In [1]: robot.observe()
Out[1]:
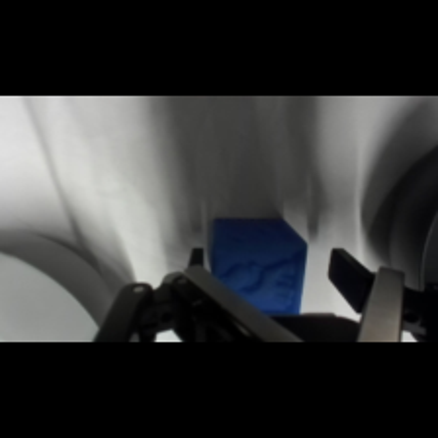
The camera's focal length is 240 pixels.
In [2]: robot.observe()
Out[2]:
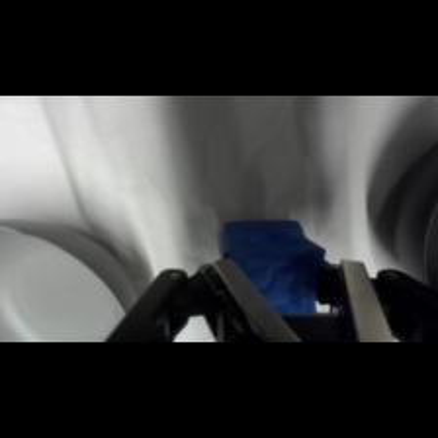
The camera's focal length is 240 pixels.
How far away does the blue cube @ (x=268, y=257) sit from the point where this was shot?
12.3 centimetres

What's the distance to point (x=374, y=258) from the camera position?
19.9 centimetres

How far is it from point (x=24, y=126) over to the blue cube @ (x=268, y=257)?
20.2 centimetres

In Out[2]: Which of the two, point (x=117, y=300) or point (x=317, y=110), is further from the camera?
point (x=317, y=110)

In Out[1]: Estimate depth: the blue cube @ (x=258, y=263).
14.1 centimetres

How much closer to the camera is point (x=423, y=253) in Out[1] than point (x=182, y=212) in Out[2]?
5.9 centimetres

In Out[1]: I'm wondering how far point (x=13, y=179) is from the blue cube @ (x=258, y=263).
18.5 centimetres

